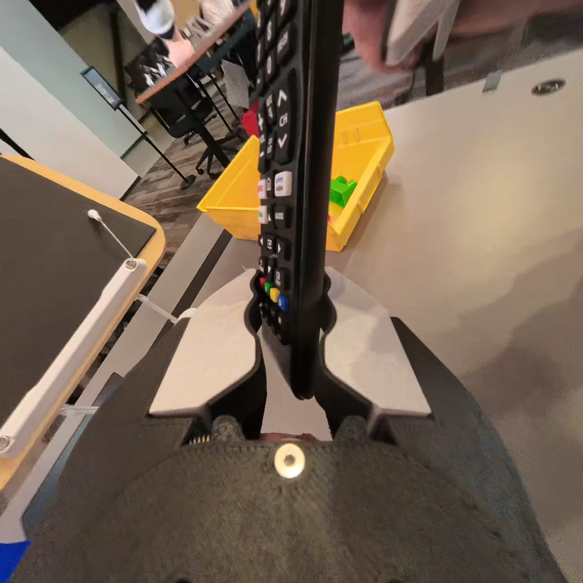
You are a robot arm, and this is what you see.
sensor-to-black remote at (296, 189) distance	7.5cm
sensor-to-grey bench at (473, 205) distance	31.6cm
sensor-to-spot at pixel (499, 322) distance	24.0cm
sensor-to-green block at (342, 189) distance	40.0cm
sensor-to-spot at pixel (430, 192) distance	35.9cm
